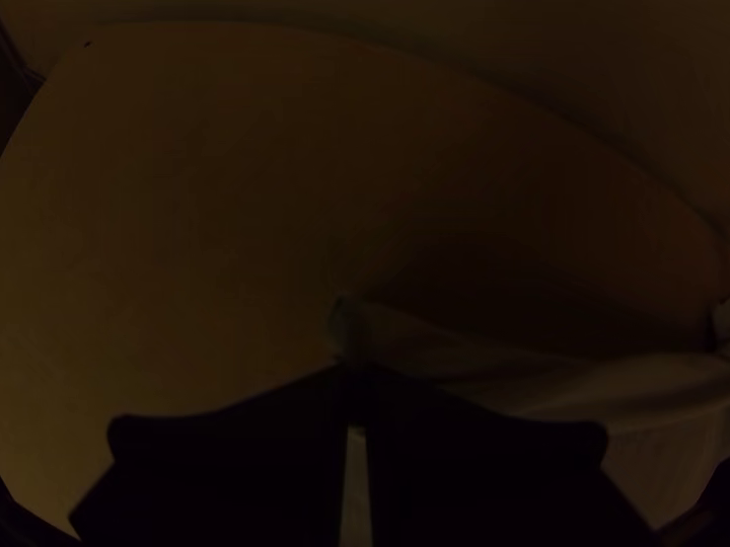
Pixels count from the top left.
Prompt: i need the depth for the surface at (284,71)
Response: 21.4 cm

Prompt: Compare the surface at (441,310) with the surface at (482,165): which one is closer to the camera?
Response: The surface at (441,310)

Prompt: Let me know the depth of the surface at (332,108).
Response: 21.1 cm

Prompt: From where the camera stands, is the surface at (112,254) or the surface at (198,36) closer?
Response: The surface at (112,254)

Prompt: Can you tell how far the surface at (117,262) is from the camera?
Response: 15.6 cm

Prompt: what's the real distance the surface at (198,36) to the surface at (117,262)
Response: 19.4 cm

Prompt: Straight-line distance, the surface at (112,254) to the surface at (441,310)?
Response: 18.6 cm

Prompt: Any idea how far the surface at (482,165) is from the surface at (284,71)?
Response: 15.3 cm

